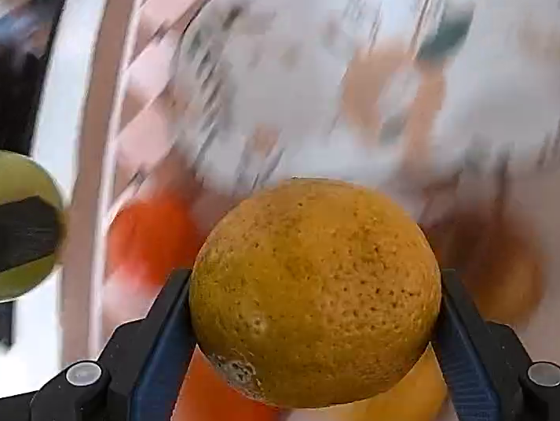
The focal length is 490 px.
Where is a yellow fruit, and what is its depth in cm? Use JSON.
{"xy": [313, 288], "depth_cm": 8.8}
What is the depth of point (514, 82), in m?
0.234
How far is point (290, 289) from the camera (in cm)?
8.9
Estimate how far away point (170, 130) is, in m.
0.341
